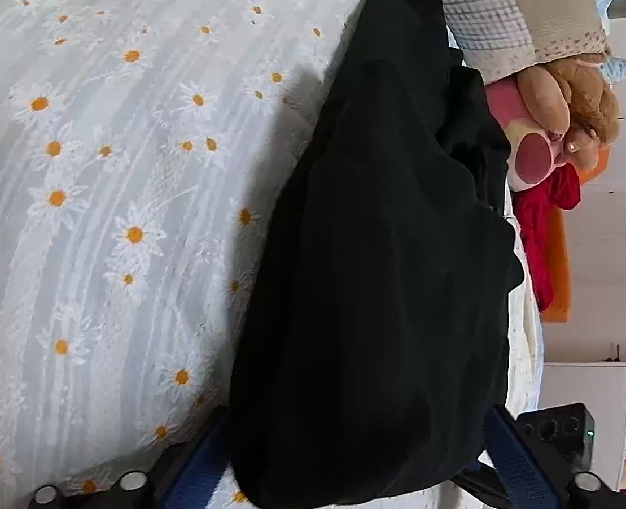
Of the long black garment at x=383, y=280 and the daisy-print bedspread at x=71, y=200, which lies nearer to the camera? the daisy-print bedspread
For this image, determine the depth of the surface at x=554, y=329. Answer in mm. approximately 2057 millimetres
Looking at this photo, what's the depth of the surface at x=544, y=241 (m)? approximately 0.957 metres
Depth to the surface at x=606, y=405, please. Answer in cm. approximately 128.2 centimetres
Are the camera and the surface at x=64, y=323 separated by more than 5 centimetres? yes
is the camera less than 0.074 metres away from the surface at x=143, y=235 no
